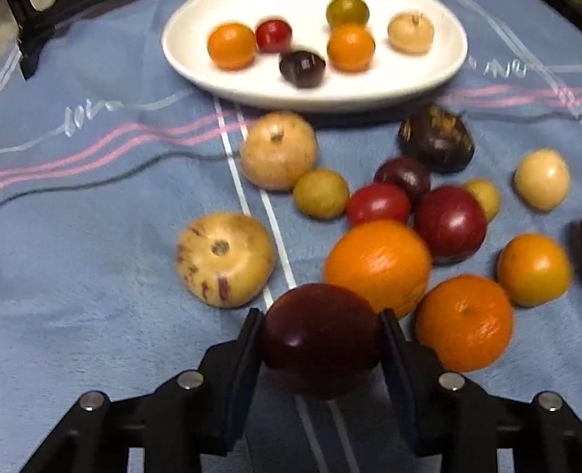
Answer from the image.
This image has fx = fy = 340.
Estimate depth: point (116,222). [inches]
7.3 inches.
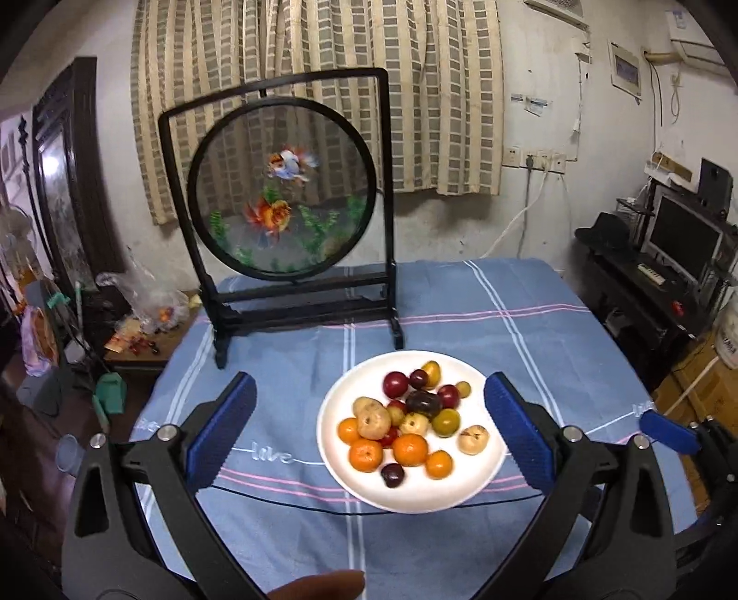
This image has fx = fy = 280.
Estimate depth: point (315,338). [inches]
20.6 inches.
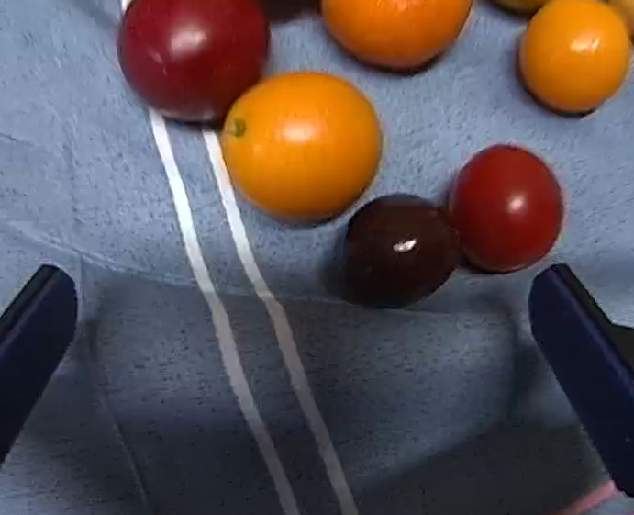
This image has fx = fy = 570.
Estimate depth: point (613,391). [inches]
3.2 inches.
